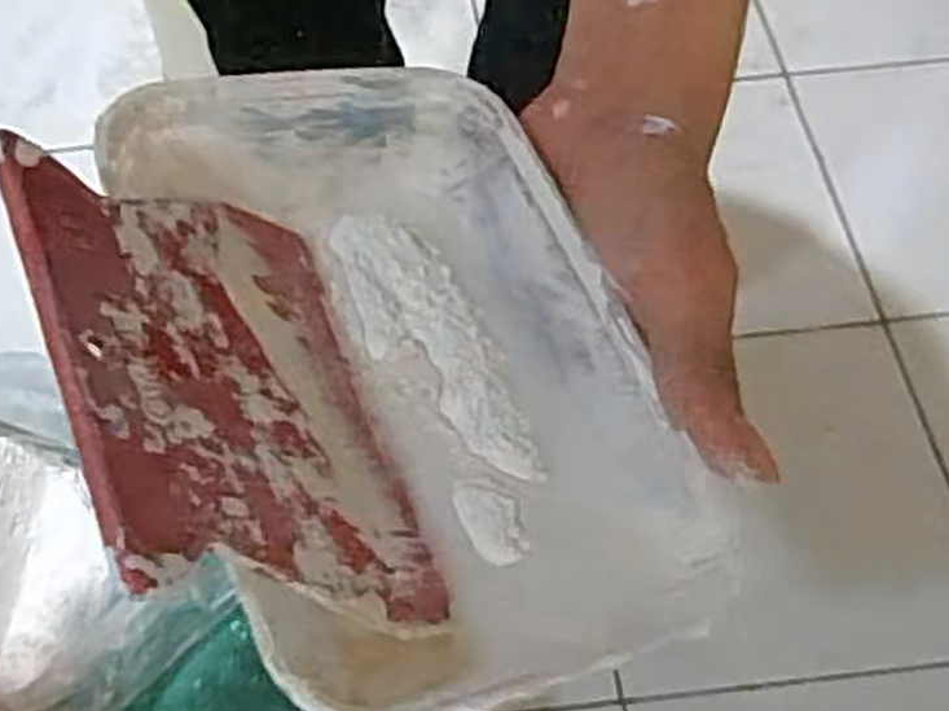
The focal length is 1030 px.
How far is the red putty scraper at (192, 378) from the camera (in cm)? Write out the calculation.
Endpoints: (0, 130), (443, 620)
True size ≈ 14.8 cm
Size in pixels = sqrt((443 - 0)^2 + (620 - 130)^2) = 661 px
Depth = focal length * true size / size in pixels = 1030 * 14.8 / 661 = 23.1 cm
